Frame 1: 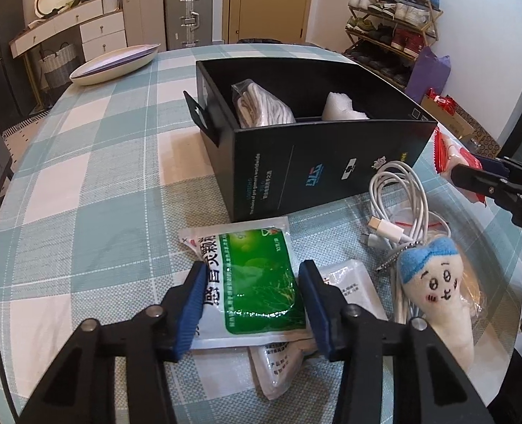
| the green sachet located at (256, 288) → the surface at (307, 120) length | 199 mm |
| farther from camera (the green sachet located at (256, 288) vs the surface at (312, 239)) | the surface at (312, 239) |
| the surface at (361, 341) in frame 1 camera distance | 60 mm |
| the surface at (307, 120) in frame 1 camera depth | 242 mm |
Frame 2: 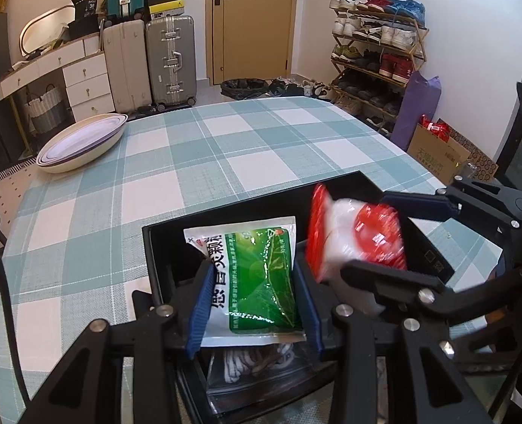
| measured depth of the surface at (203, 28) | 1551 mm |
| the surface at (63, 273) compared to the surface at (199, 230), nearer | the surface at (199, 230) |
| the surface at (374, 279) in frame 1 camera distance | 137 mm |
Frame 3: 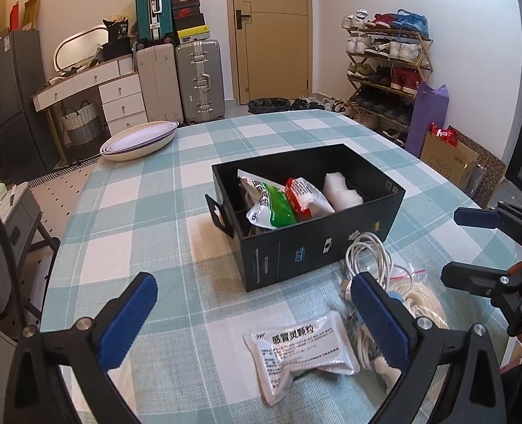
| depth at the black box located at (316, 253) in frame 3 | 207 mm |
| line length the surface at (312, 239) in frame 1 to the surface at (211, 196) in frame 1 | 78 mm |
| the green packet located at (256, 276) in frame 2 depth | 117 mm |
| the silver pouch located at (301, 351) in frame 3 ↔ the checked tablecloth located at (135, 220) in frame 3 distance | 264 mm |
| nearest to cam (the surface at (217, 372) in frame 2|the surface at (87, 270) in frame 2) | the surface at (217, 372) in frame 2 |
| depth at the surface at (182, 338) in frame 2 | 68 mm |
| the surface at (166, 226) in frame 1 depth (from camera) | 147 mm |
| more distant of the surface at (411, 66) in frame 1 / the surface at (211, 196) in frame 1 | the surface at (411, 66) in frame 1 |
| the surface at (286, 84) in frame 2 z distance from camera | 1807 mm |
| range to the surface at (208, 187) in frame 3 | 345 mm |
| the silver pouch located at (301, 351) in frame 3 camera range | 158 mm |
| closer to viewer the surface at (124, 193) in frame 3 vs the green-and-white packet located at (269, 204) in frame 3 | the green-and-white packet located at (269, 204) in frame 3 |
